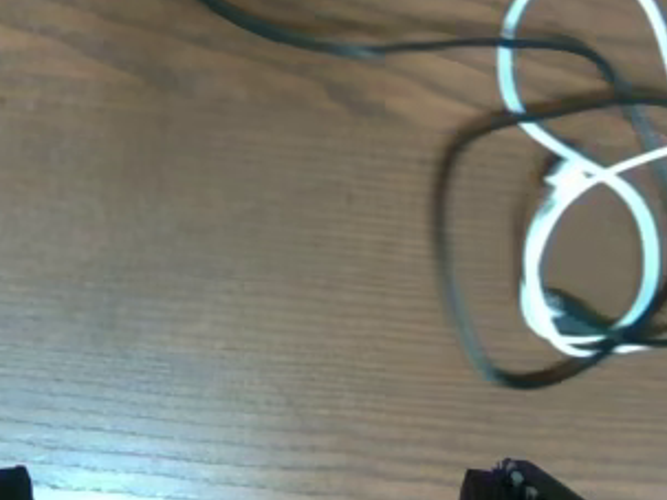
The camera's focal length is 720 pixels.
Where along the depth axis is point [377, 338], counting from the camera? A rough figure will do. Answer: 32 cm
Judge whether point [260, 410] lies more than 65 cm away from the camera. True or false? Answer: false
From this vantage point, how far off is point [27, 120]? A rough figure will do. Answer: 27 cm
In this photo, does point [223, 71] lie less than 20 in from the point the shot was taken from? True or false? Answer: true
